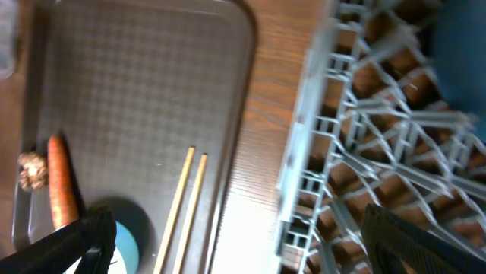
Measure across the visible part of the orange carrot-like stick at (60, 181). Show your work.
Actual size: about 2.6 cm
Opposite edges: (49, 183), (69, 180)
Size in pixels = sqrt((69 - 49)^2 + (183 - 180)^2) = 20 px
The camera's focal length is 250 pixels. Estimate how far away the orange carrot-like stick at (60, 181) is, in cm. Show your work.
Distance from the camera = focal length * actual size / size in pixels = 250 * 2.6 / 20 = 32.5 cm
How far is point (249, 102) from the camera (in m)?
0.293
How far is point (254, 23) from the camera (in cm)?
28.4
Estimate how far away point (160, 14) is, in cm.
30.3
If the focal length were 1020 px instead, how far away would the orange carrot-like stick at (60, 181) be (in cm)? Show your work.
Distance from the camera = focal length * actual size / size in pixels = 1020 * 2.6 / 20 = 132.6 cm
